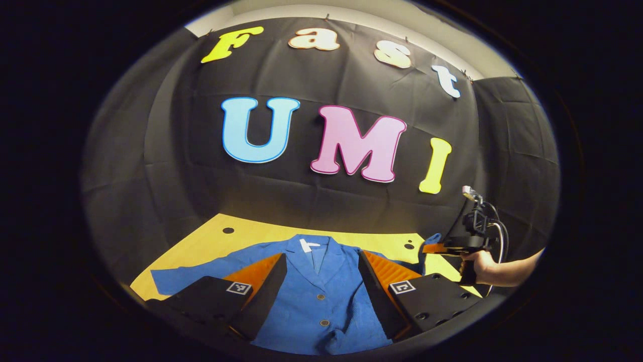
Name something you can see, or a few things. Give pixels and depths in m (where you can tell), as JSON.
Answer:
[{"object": "blue buttoned jacket", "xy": [313, 296]}, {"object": "yellow table", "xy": [241, 236], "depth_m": 0.548}]

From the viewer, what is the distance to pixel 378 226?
722 millimetres

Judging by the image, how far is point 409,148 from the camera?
58.4 centimetres

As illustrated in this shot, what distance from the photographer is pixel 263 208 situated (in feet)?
2.22

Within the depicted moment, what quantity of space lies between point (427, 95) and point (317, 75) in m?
0.48

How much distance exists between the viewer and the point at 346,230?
28.61 inches

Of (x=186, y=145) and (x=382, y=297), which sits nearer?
(x=382, y=297)

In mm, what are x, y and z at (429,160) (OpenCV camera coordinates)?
(493, -129, 599)

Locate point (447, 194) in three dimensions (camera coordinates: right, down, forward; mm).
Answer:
(678, 55, 665)

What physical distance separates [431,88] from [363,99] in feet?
1.17

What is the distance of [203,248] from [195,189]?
1.281 ft

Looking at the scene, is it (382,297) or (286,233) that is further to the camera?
(286,233)

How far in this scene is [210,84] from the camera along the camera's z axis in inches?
17.50

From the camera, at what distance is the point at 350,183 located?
25.22 inches

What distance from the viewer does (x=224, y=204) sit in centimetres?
66.6

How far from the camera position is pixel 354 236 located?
692 millimetres

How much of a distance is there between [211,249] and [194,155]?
0.48 m

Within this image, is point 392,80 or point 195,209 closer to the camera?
point 392,80
